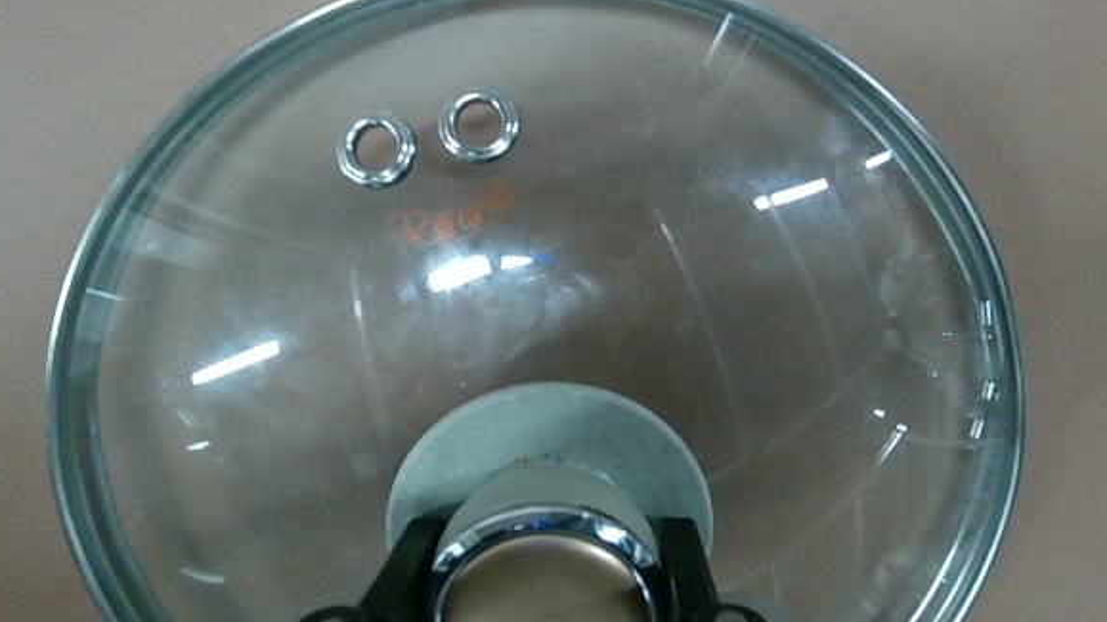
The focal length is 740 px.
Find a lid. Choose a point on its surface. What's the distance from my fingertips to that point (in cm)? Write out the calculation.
Where the fingertips would meet: at (550, 558), depth ≈ 16.4 cm
Lid: at (478, 182), depth ≈ 18.8 cm
Forward = object depth - fingertip depth = 18.8 - 16.4 = 2.4 cm
Right of the fingertips ≈ -2.0 cm
Down from the fingertips ≈ -8.6 cm
Straight-line distance = √(forward² + right² + down²) = √(2.4² + (-2.0)² + (-8.6)²) = 9.1 cm
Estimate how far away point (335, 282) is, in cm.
19.3
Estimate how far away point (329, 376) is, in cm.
19.9
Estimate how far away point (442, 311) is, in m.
0.196
